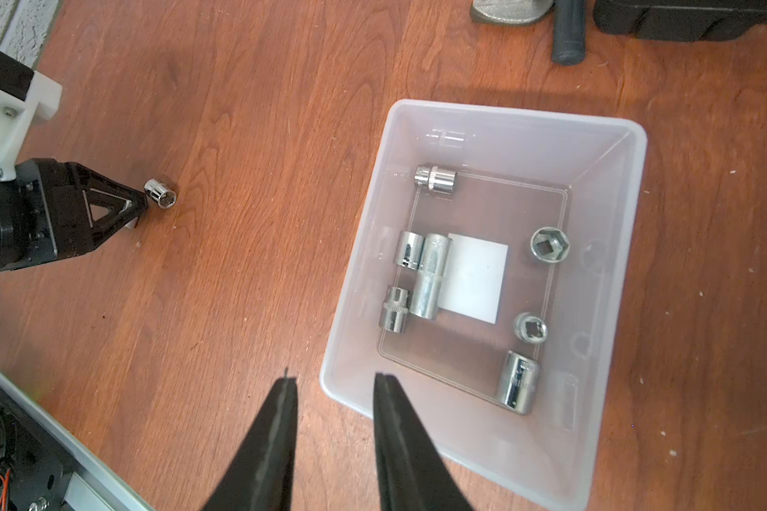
Input: To get my fingers lined up with the white square at (475, 258), which way and how far do I move sideways? (in mm)
Output: Right by 86 millimeters.
Input: Tell me how much farther the gripper must advance to line up with the white square at (475, 258). (in mm)
Output: 116 millimeters.
Input: the translucent storage box at (545, 168) relative to the jaws, all three axes please
(in mm)
Output: Right by 117 millimeters, up by 20 millimeters, forward by 119 millimeters.
